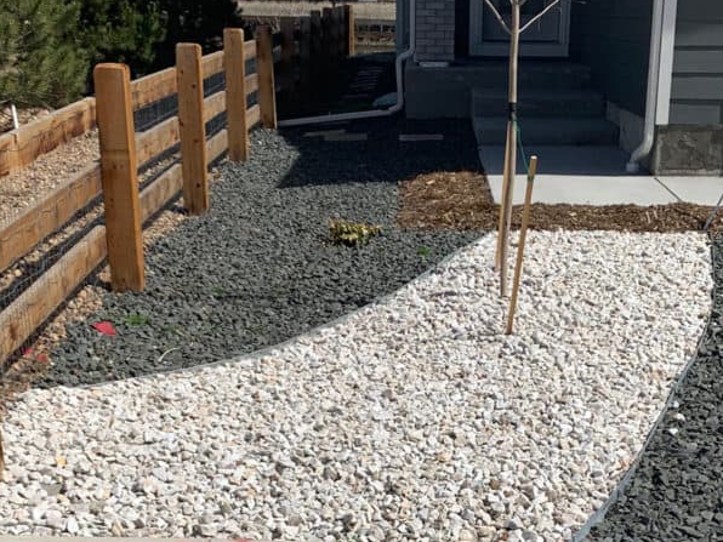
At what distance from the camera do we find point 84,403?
3.95 m

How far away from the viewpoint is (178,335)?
472cm

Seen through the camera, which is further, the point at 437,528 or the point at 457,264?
the point at 457,264

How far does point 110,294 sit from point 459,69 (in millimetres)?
6421

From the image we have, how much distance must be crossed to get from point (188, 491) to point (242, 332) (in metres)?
1.50

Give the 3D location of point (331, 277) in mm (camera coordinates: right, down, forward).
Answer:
(-162, 33, 5450)

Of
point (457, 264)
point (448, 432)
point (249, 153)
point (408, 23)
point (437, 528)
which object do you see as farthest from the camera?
point (408, 23)

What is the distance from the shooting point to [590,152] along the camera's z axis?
8.92 m

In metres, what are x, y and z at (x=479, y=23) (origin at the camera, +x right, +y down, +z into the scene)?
(1.35, -2.82, 11.12)

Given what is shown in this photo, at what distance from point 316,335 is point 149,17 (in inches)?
293

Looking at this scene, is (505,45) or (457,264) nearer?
(457,264)

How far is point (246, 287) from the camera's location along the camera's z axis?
5.36 metres

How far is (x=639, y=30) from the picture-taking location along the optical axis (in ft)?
26.7

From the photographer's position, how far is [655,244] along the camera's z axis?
5758 mm

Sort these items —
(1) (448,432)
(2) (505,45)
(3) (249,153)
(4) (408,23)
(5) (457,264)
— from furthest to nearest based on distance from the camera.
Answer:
(4) (408,23), (2) (505,45), (3) (249,153), (5) (457,264), (1) (448,432)

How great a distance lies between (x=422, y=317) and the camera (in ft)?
15.5

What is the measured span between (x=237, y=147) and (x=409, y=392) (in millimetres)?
5220

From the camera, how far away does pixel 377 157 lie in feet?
29.6

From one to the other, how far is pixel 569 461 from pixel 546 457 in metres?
0.08

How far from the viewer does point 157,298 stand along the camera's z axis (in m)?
5.23

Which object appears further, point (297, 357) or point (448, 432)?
point (297, 357)

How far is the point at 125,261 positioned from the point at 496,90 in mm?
6059

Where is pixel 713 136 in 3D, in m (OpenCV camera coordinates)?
(2.82, -1.08, 7.68)
